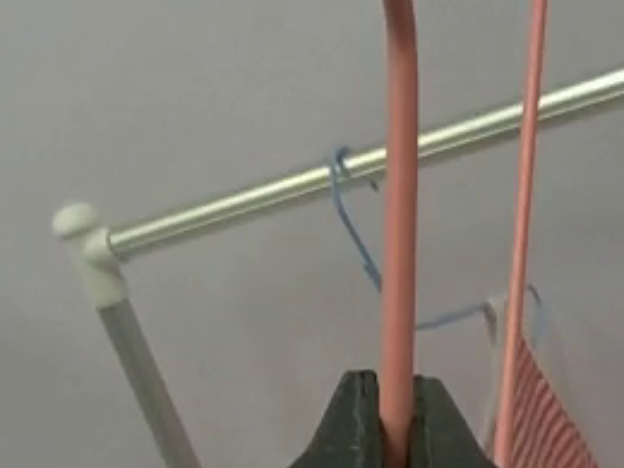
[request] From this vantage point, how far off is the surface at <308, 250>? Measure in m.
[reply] 0.767m.
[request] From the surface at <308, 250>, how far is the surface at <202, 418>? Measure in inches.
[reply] 7.9in.
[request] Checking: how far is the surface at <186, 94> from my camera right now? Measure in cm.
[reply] 75.1cm.
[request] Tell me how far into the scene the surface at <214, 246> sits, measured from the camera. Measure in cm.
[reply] 79.2cm.
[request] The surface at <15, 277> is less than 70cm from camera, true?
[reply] No.
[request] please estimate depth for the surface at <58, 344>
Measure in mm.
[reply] 873mm.
